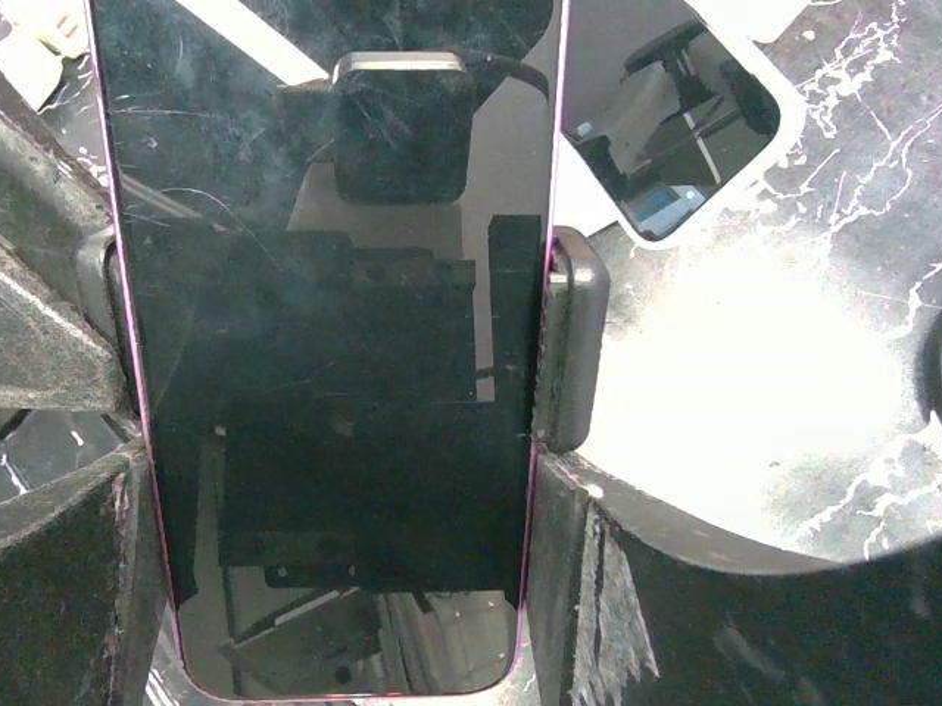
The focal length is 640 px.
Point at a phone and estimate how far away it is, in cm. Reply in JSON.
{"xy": [333, 128], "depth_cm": 9.7}
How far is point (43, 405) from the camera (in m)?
0.113
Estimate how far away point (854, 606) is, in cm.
4.5
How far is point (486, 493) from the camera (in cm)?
11.8
